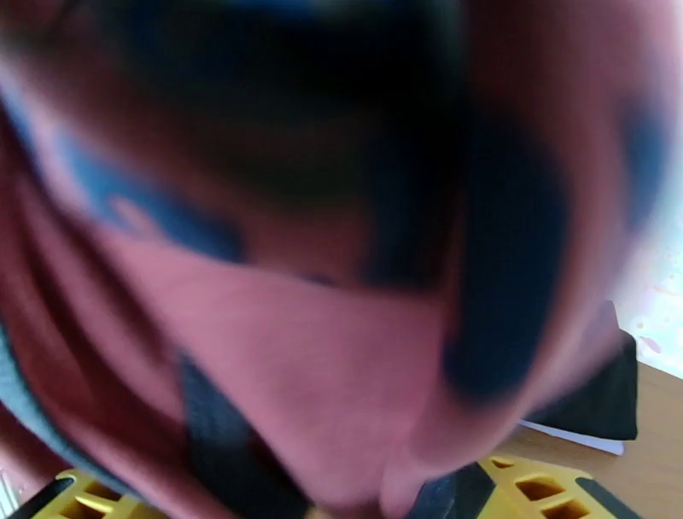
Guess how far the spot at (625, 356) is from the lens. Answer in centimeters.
34.4 cm.
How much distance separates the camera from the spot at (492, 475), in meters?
0.073 m.
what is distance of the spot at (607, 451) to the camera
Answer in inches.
11.8 in.
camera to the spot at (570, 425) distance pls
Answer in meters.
0.316 m.
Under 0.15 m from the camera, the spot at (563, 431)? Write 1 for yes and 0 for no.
0
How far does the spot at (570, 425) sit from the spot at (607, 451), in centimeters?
8.4 cm.
